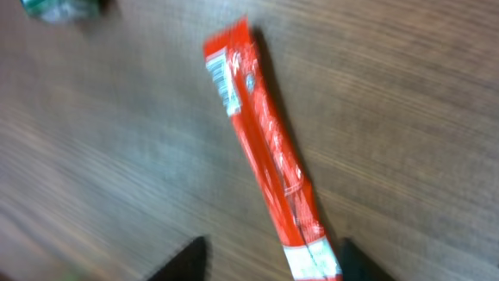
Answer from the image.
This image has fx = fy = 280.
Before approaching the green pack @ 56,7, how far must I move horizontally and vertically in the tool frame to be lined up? 12.4 cm to the left / 7.8 cm up
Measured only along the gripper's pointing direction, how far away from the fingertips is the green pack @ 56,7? 10.4 cm
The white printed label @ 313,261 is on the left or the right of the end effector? right
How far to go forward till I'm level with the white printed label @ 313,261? 4.7 cm
